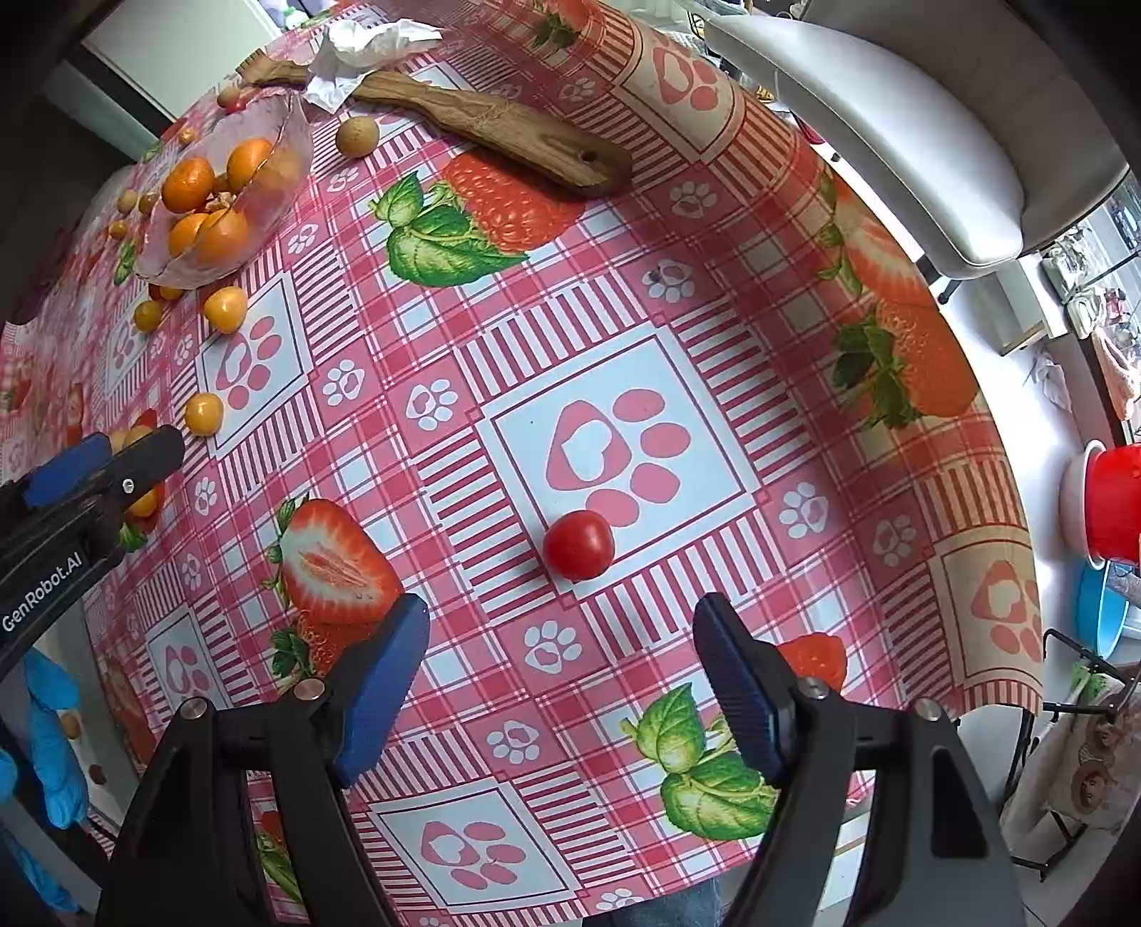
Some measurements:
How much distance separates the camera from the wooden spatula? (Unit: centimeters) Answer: 15
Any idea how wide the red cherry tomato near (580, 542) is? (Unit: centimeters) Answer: 2
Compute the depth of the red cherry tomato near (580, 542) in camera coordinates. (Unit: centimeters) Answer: 13
